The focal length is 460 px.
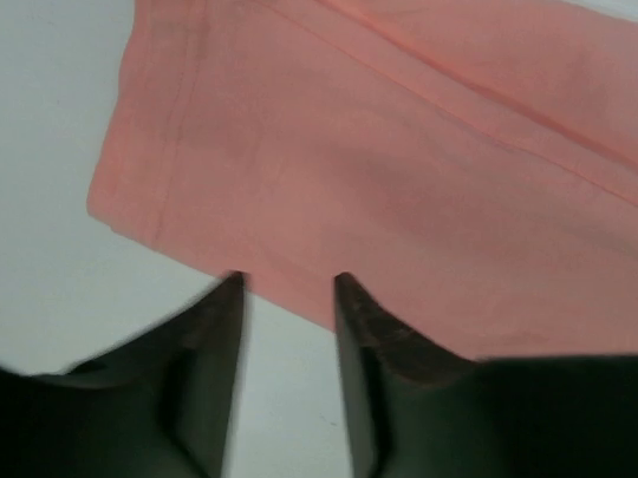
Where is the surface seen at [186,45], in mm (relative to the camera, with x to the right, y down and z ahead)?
(-61, -90, 209)

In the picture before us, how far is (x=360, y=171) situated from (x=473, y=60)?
0.212 ft

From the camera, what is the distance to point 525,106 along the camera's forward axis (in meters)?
0.185

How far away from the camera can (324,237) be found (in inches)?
8.86

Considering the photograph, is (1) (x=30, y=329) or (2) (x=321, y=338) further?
(1) (x=30, y=329)

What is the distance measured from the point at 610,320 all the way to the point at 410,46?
14.8 centimetres

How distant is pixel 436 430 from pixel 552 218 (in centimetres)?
17.5

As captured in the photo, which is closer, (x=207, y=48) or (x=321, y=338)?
(x=207, y=48)

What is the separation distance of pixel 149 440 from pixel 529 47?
0.187 meters

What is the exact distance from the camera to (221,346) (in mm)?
115

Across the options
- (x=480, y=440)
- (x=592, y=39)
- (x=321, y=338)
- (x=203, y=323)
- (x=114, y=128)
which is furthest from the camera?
(x=321, y=338)

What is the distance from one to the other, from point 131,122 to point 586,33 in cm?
19.9

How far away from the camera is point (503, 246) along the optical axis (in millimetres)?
206

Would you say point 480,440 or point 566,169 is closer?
point 480,440

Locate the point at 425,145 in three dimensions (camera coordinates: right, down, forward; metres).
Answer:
(0.046, -0.040, 0.199)

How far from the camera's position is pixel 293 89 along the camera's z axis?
204 mm

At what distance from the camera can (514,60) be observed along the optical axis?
0.594ft

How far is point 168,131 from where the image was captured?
21.9cm

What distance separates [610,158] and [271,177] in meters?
0.143

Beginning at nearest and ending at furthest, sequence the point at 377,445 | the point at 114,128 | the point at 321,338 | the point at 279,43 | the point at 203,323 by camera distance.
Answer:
the point at 377,445, the point at 203,323, the point at 279,43, the point at 114,128, the point at 321,338

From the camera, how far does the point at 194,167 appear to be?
0.223m

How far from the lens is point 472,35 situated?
182mm

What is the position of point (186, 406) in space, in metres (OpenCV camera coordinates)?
(-0.024, 0.030, 0.083)
